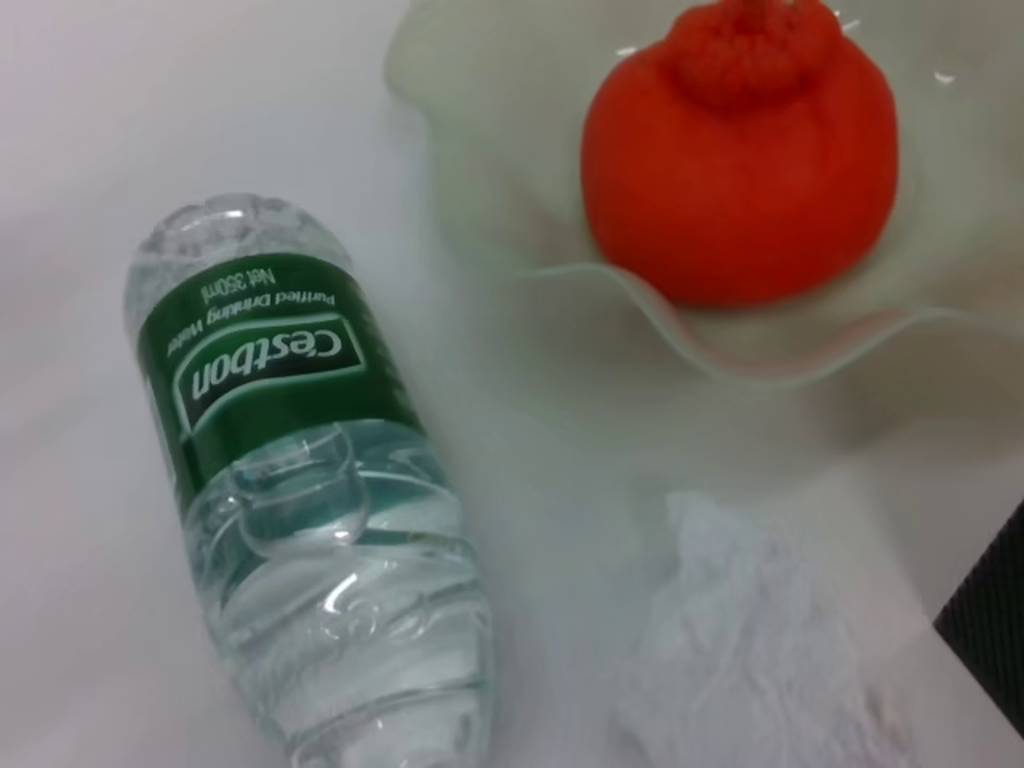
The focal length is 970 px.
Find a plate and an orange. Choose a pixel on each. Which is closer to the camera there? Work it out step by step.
Plate: pixel (528, 210), depth ≈ 28.9 cm
Orange: pixel (740, 151), depth ≈ 24.8 cm
Comparison: 24.8 < 28.9
Answer: orange
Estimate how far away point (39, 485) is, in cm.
27.7
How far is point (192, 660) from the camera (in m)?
0.243
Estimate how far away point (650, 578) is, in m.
0.243
